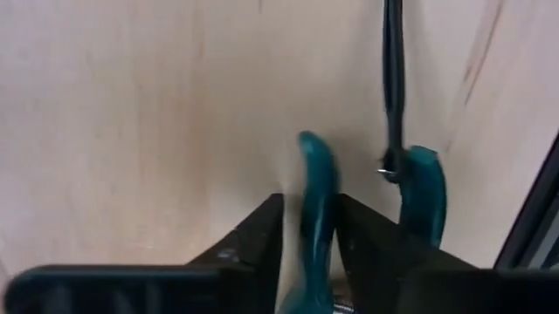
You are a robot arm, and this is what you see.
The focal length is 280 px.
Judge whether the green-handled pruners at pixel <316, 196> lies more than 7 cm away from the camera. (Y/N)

Y

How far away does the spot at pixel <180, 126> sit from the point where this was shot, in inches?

3.2 in

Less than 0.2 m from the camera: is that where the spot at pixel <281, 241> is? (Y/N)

Y

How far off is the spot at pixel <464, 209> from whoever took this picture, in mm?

116 mm

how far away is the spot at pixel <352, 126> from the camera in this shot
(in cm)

9.0 cm

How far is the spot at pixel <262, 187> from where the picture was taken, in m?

0.094 m

